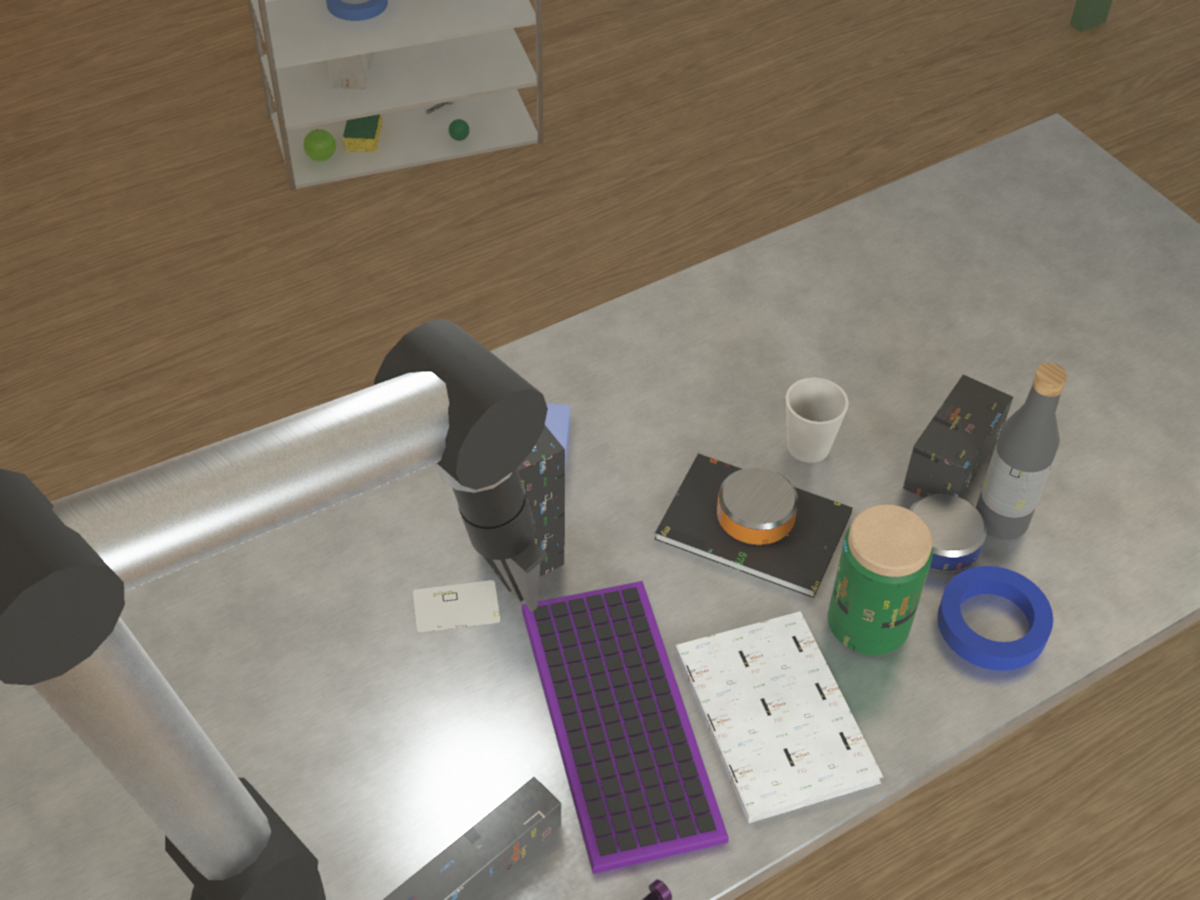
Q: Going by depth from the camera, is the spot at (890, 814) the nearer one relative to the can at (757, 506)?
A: No
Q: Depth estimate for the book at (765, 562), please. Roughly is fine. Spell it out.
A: One hundred sixty-five centimetres
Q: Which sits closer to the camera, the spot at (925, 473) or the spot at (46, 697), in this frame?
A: The spot at (46, 697)
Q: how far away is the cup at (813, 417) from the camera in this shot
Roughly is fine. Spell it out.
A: One hundred seventy-seven centimetres
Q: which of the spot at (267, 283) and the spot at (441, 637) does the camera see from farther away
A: The spot at (267, 283)
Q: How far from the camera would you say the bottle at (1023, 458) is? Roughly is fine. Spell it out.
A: One hundred fifty-nine centimetres
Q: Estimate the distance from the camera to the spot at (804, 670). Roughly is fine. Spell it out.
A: One hundred fifty-six centimetres
